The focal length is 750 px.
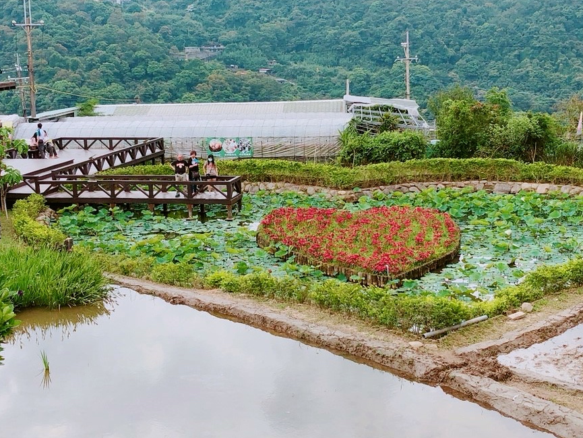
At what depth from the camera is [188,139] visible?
23089 mm

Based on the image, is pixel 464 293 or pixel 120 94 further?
pixel 120 94

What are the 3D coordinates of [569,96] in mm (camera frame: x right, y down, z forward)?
(13678, -5996, 36359)

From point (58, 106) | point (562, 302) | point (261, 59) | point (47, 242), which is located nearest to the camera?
point (562, 302)

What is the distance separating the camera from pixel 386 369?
7.55 meters

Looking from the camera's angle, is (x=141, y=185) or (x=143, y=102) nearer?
(x=141, y=185)

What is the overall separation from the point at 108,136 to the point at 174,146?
2.38 m

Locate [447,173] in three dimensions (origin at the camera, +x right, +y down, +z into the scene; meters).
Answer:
(3.82, -1.10, 18.21)

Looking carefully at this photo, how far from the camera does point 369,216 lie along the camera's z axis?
1337 cm

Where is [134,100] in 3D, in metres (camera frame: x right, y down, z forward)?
(-7.72, -5.81, 37.17)

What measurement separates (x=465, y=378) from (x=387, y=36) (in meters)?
40.1

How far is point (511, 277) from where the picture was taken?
1040cm

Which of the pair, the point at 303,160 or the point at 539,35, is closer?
the point at 303,160

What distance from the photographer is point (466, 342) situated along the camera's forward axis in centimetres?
786

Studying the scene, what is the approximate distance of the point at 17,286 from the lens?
363 inches

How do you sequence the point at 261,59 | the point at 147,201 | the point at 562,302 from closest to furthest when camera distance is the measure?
1. the point at 562,302
2. the point at 147,201
3. the point at 261,59

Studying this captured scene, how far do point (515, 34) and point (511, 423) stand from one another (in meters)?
38.8

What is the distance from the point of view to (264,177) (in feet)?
61.5

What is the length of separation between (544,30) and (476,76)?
4.53 metres

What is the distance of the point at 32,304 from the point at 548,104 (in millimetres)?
32196

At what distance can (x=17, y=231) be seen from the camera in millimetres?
12926

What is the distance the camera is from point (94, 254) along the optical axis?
1181 cm

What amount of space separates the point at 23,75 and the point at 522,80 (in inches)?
1002
